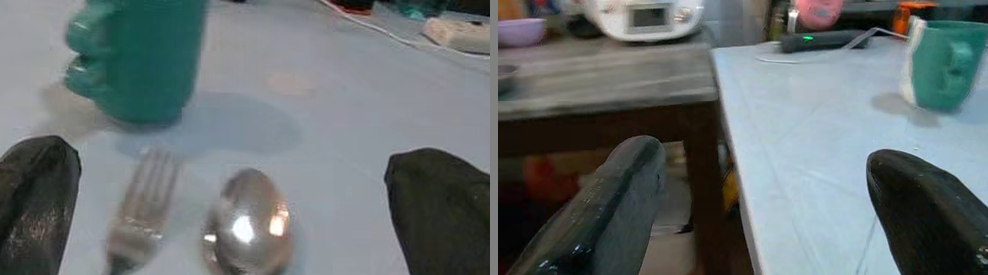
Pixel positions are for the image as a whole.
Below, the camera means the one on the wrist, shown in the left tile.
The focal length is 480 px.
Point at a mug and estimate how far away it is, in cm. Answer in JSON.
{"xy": [148, 39], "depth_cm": 26.8}
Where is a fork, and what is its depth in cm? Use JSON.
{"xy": [123, 238], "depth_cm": 22.4}
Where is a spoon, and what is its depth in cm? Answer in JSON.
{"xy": [247, 229], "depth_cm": 21.9}
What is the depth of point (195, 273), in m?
0.21
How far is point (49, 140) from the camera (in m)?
0.09
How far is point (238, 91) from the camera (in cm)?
37.8
